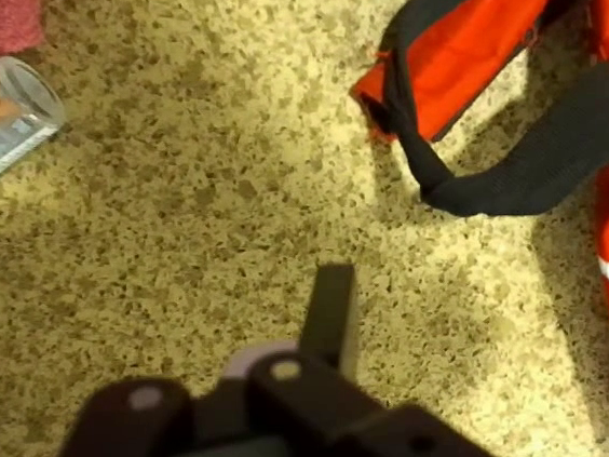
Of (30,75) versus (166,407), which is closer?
(166,407)

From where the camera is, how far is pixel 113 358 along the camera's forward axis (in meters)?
0.382

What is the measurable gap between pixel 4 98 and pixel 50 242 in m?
0.073

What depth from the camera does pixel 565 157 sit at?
0.805 feet

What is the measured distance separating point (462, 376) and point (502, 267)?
0.183ft

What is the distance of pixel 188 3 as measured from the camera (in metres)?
0.346

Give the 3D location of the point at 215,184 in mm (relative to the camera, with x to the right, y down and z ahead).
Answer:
(-38, -20, 360)

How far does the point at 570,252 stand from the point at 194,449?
0.274 metres

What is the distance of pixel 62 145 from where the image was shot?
0.364m

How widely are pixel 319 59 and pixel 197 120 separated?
5.9 cm

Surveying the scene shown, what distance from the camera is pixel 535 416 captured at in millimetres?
367

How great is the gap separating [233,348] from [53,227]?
0.096 m

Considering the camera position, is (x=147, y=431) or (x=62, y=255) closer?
(x=147, y=431)

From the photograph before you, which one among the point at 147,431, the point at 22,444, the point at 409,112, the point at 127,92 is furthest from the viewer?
the point at 22,444

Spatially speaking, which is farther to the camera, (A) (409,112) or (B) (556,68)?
(B) (556,68)

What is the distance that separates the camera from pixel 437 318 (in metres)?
0.362

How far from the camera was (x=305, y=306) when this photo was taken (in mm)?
368

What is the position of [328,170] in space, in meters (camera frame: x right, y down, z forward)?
(0.011, -0.026, 0.353)

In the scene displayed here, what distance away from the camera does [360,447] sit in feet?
0.299

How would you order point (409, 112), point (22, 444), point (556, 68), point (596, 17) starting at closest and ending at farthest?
point (596, 17), point (409, 112), point (556, 68), point (22, 444)

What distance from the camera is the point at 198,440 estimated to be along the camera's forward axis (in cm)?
11.4

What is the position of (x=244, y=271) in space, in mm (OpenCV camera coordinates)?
(-26, 19, 367)

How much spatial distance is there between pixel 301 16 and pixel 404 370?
0.546 feet
